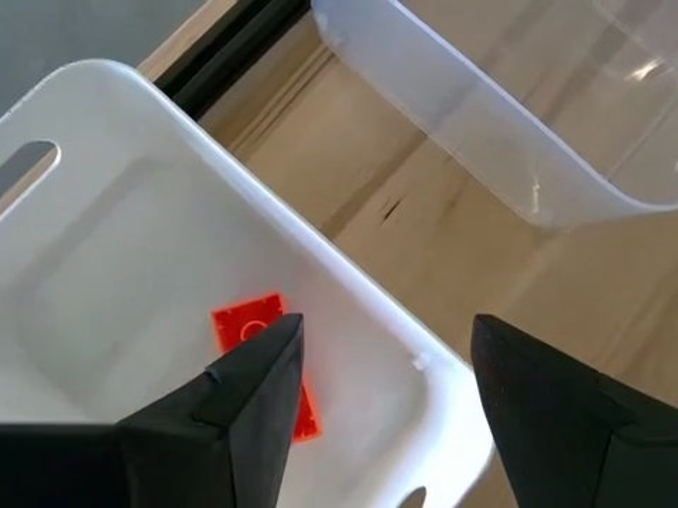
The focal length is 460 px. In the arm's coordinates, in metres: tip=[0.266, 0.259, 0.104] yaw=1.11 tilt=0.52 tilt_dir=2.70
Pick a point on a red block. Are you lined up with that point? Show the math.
Red block: pixel (242, 319)
Where the gripper would land: (377, 338)
Offset right in the image ≈ -0.059 m
Offset up in the image ≈ 0.008 m
Image right, in the arm's axes = (cos(yaw), sin(yaw)) = (cos(1.11), sin(1.11)) = (0.445, 0.896)
Image up, in the arm's axes = (-sin(yaw), cos(yaw)) = (-0.896, 0.445)
Move = offset right × image right + offset up × image up = -0.059 × (0.445, 0.896) + 0.008 × (-0.896, 0.445) = (-0.033, -0.049) m
Goal = tip + move = (0.266, 0.259) + (-0.033, -0.049) = (0.233, 0.210) m
Distance to move = √((-0.033)² + (-0.049)²) = 0.059 m
Lined up (within 0.02 m)? 0.059 ≥ 0.02, so no
